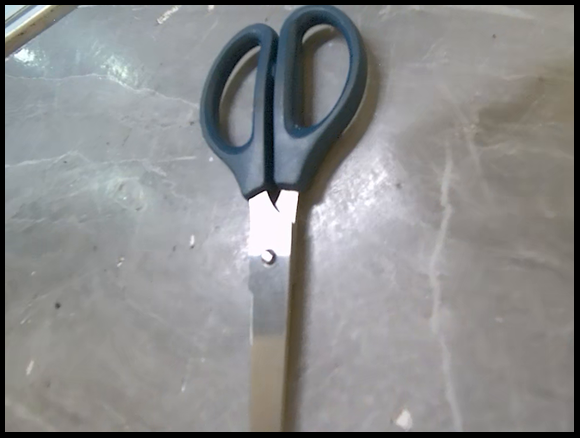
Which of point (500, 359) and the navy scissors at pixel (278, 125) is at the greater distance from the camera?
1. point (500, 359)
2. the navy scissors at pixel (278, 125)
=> 2
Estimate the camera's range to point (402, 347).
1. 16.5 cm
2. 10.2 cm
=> 2
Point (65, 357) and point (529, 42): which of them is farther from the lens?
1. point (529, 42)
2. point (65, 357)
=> 2
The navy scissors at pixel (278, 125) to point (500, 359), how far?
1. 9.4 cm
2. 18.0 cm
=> 1
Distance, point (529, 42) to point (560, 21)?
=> 1.1 cm
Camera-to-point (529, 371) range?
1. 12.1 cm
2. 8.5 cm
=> 2
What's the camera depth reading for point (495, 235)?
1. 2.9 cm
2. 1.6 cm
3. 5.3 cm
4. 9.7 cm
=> 4
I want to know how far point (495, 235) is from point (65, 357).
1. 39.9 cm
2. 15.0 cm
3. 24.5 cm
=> 2
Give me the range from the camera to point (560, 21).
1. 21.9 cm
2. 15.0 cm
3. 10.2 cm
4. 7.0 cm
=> 3
